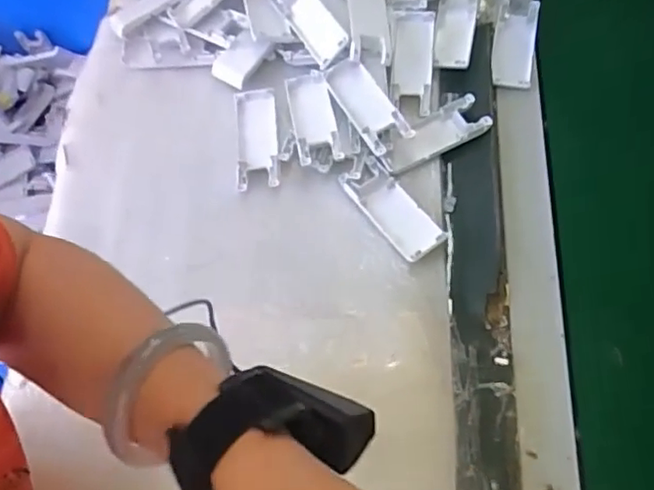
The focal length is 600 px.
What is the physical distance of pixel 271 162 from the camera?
0.548m

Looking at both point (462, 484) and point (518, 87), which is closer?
point (462, 484)

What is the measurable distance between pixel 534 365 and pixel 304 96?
1.034 feet

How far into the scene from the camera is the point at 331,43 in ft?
1.845

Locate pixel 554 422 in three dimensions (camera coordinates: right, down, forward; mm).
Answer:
(170, 133, 451)

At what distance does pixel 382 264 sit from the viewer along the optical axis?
502mm

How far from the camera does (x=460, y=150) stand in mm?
550

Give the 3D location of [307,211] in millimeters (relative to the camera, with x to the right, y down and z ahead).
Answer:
(-17, -30, 530)

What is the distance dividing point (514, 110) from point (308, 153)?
0.199 meters

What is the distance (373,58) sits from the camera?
572mm

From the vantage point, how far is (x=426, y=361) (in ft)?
1.526

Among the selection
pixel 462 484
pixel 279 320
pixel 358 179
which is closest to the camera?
pixel 462 484

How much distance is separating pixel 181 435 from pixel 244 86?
41.2cm

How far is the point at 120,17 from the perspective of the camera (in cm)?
62.0

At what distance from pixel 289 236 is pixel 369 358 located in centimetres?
12.7

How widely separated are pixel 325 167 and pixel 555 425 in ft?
0.930

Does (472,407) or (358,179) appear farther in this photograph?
(358,179)

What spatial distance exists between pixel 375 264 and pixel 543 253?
14.0 centimetres

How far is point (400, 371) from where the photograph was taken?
0.461 meters

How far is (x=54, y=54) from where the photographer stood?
2.894 feet

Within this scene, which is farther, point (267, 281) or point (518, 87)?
point (518, 87)

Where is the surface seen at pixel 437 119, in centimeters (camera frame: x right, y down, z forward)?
(10.4, -11.7, 56.3)

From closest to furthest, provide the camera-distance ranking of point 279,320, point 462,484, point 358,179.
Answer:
point 462,484, point 279,320, point 358,179
